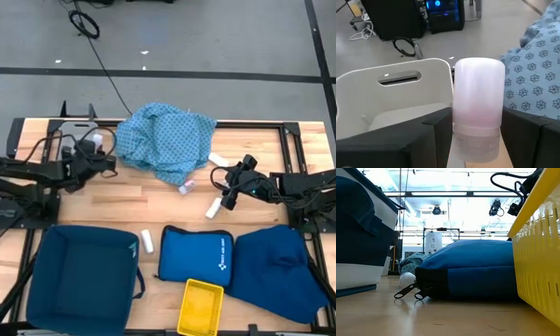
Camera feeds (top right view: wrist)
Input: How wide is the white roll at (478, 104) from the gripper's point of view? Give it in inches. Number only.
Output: 1.2
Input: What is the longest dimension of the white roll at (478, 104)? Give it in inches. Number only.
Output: 2.4
